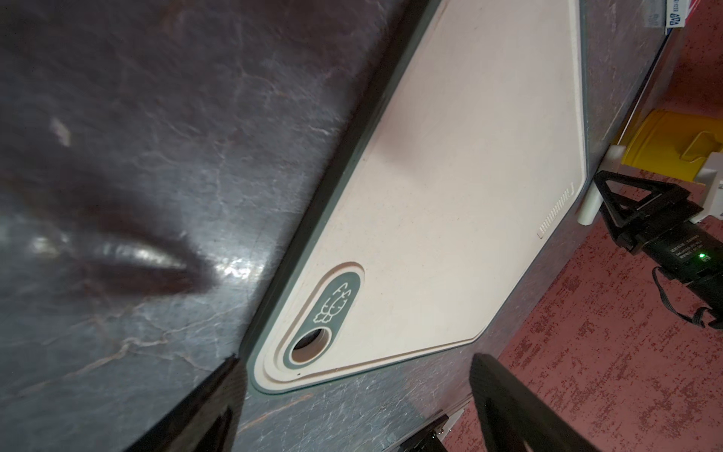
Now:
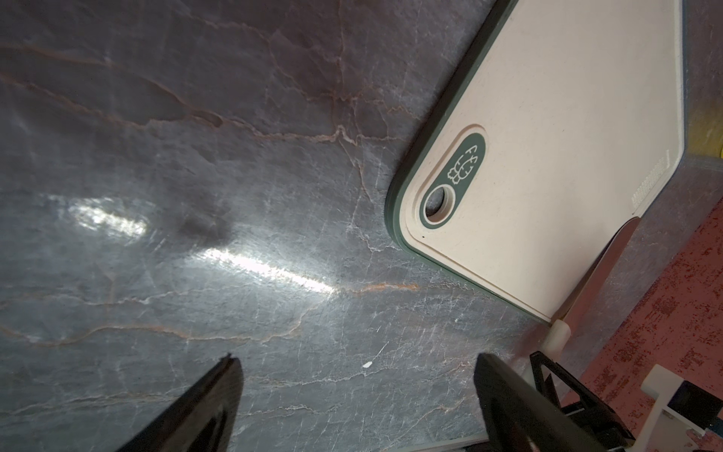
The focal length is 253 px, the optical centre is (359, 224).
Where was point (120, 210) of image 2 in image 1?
out of view
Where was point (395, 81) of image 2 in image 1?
[205, 264]
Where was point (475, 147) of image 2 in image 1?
[345, 284]
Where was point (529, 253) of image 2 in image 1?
[436, 315]
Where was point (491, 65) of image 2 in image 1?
[348, 208]
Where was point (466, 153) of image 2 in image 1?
[334, 293]
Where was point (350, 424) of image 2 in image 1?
out of view
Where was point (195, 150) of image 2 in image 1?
out of view
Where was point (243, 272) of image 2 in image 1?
out of view
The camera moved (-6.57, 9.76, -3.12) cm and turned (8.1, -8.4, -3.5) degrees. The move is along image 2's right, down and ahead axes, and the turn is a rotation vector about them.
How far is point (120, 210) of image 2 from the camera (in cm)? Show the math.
Same point in image 1: out of view, so can't triangulate
Depth ≈ 10.4 cm
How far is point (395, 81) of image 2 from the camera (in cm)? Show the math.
Same point in image 1: (205, 264)
Lens distortion: small, but non-square pixels can throw off triangulation
Depth ≈ 13.5 cm
